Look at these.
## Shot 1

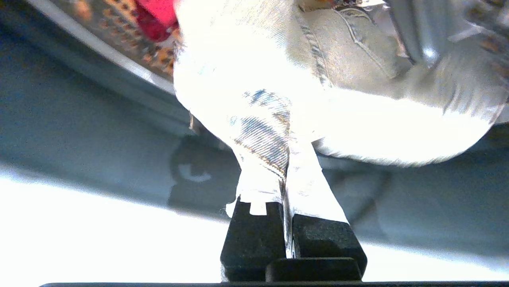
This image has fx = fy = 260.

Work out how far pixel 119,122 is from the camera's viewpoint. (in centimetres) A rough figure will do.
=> 19
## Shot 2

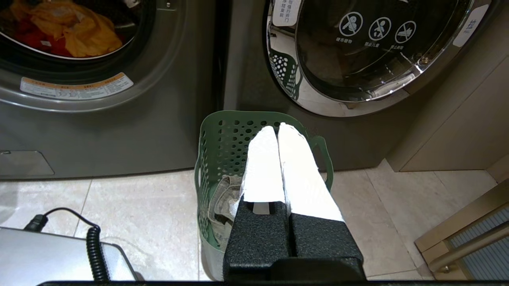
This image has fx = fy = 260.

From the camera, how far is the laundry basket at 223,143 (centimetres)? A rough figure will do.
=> 76
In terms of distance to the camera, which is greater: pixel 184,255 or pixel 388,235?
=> pixel 388,235
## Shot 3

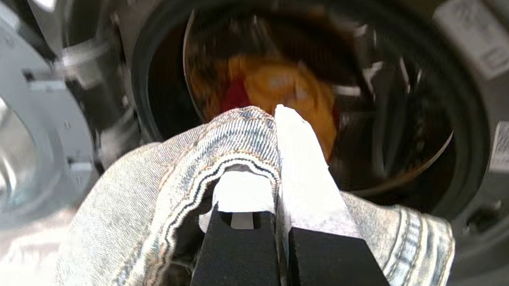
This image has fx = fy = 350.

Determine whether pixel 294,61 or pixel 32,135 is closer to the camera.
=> pixel 32,135
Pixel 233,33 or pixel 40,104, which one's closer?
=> pixel 40,104
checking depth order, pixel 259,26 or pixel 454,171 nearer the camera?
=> pixel 454,171
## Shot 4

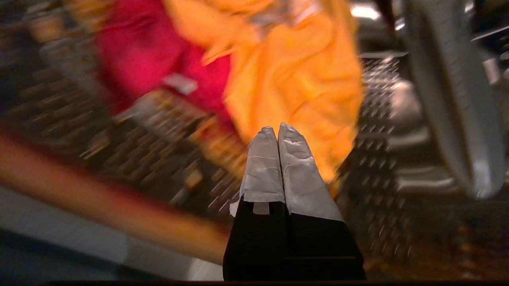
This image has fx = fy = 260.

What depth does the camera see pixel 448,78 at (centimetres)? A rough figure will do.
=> 27
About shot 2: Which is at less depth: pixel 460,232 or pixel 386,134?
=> pixel 460,232
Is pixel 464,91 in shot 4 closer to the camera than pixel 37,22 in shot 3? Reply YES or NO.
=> YES
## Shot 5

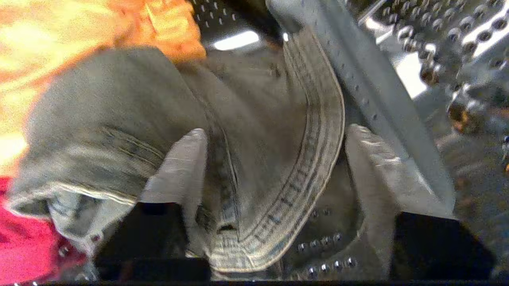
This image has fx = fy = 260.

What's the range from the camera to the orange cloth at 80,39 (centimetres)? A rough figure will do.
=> 19
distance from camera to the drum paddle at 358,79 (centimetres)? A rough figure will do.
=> 22
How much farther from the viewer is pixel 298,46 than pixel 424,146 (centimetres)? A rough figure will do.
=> 3
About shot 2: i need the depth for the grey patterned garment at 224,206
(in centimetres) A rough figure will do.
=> 78
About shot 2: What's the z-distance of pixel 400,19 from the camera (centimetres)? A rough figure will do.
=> 58
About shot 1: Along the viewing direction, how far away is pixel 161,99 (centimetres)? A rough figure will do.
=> 22
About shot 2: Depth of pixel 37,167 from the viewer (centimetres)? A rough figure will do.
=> 74
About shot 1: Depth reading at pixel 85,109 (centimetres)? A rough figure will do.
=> 18
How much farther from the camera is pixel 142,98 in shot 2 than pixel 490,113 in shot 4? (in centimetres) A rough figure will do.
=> 41
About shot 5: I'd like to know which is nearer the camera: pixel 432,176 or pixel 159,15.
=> pixel 432,176
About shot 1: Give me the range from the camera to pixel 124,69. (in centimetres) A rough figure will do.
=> 20
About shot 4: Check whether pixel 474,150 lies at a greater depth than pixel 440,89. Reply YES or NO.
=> NO
